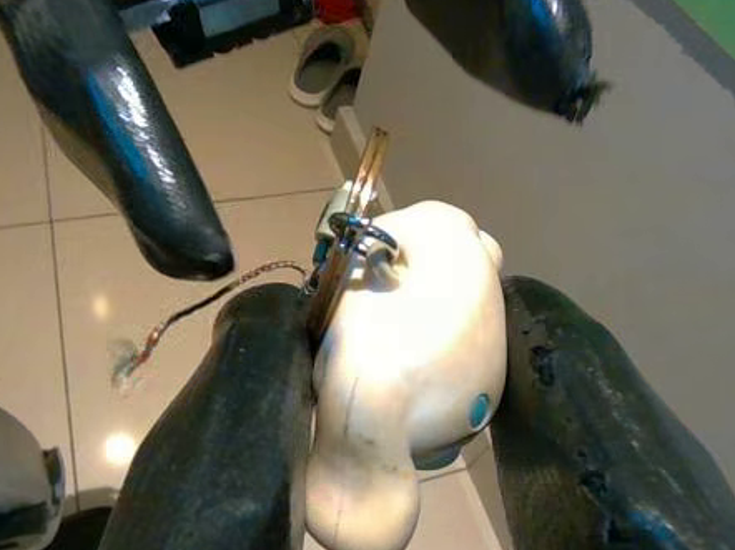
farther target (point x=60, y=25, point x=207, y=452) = point x=60, y=25
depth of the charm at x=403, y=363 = 7.7cm
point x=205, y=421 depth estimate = 6.6cm
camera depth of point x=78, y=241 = 105.6cm
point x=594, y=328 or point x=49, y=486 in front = point x=594, y=328
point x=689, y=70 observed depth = 54.3cm
